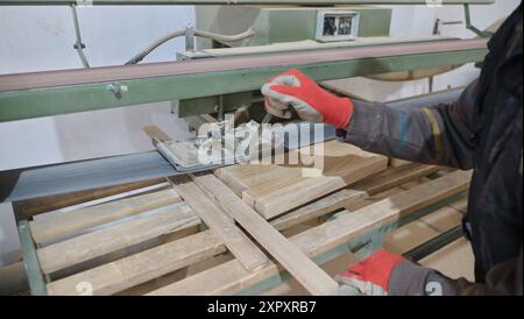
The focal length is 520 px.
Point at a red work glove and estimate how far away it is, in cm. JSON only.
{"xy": [305, 100], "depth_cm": 103.7}
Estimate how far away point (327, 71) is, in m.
1.248
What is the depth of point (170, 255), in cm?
95.9
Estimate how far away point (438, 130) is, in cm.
110.6
